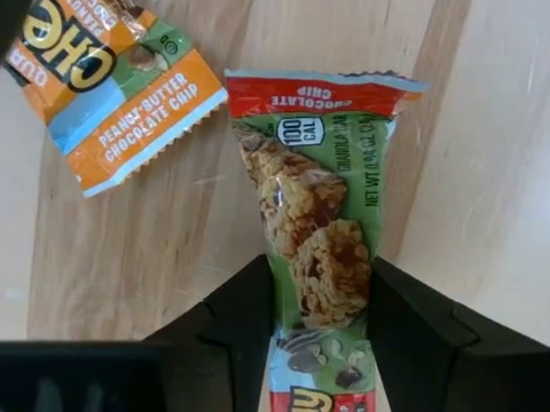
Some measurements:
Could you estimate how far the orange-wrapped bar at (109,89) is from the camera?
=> 8.3 centimeters.
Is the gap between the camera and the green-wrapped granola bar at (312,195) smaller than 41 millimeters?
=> No.
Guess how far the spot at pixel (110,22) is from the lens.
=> 7.9 centimeters.
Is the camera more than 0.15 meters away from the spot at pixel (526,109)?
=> No.
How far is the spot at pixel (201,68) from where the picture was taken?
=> 8.2 centimeters.
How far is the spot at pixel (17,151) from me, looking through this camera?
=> 8.8 centimeters.
